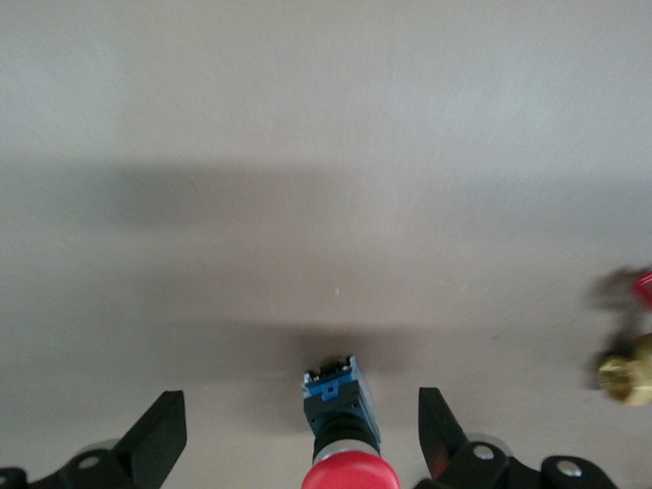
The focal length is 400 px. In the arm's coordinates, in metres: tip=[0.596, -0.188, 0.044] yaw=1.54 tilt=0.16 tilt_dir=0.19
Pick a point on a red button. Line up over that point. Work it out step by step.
Red button: at (347, 469)
Where the gripper would land: (306, 339)
Offset right in the picture ≈ 0.016 m
Offset up in the picture ≈ -0.019 m
Picture right, in the arm's axes = (cos(yaw), sin(yaw)) = (cos(1.54), sin(1.54)) = (0.031, 1.000)
Picture up, in the arm's axes = (-sin(yaw), cos(yaw)) = (-1.000, 0.031)
Move = offset right × picture right + offset up × picture up = 0.016 × (0.031, 1.000) + (-0.019) × (-1.000, 0.031) = (0.019, 0.015) m
New position = tip + move = (0.596, -0.188) + (0.019, 0.015) = (0.615, -0.173) m
Length of the move = √(0.019² + 0.015²) = 0.024 m
Lined up before the move (within 0.02 m)? 0.024 ≥ 0.02, so no
